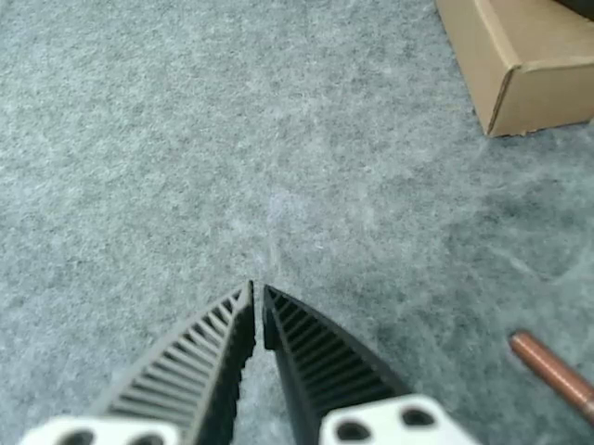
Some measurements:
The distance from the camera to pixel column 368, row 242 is 16.9 cm.
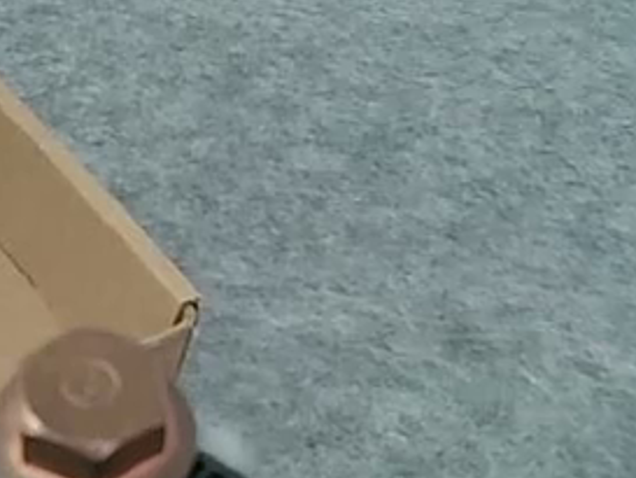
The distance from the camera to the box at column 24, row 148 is 28.8 cm.
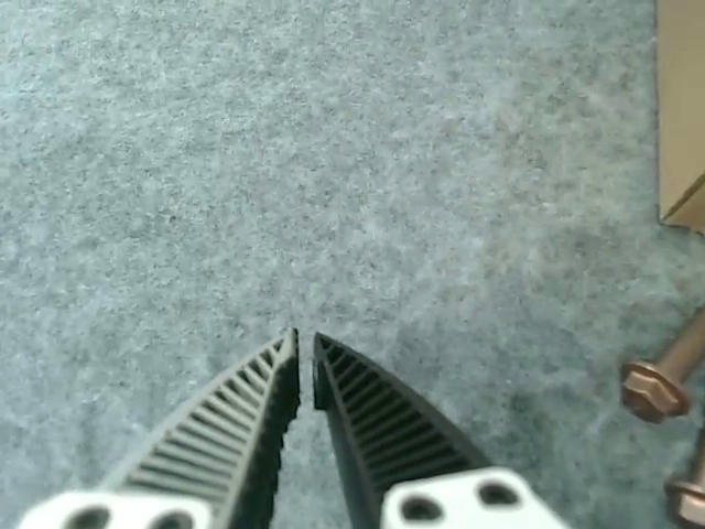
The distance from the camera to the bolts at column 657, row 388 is 14.5 cm.
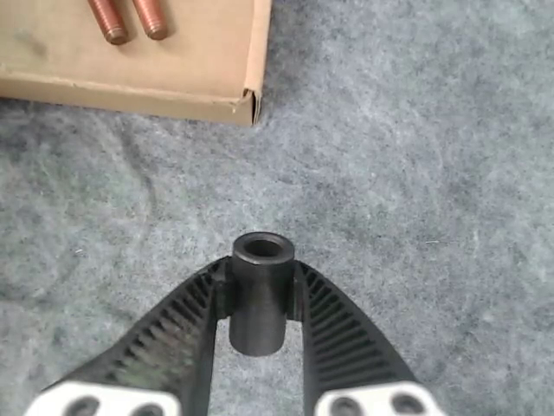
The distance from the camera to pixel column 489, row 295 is 16.9 cm.
